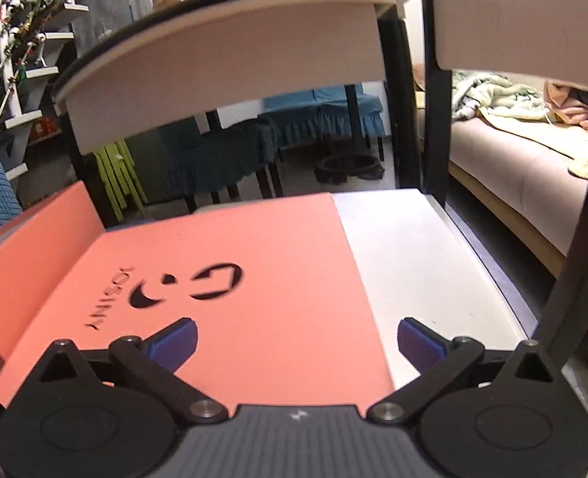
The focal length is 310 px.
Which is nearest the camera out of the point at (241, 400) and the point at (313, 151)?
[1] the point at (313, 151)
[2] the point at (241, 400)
2
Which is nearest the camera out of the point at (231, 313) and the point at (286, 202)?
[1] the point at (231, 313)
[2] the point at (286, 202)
1
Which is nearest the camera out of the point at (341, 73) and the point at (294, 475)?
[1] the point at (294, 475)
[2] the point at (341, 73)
1
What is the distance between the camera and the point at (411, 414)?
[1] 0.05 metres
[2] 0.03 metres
1
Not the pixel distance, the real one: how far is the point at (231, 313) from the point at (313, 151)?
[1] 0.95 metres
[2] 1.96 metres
2
